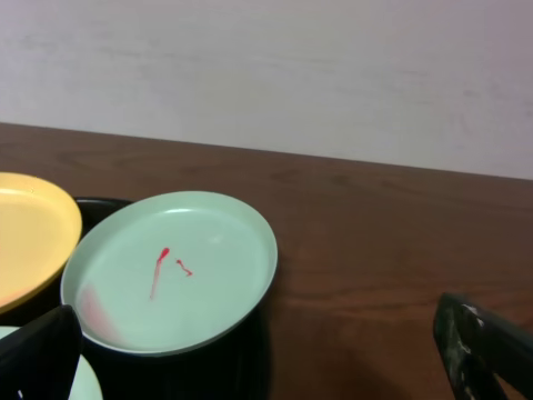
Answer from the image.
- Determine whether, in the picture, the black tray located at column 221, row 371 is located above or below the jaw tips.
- Below.
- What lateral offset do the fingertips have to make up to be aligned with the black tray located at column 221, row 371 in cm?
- Left: 1.9 cm.
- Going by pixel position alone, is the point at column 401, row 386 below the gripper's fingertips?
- Yes.
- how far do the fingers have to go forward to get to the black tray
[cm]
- 11.0 cm.
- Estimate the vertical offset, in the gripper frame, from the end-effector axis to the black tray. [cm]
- Down: 14.8 cm.
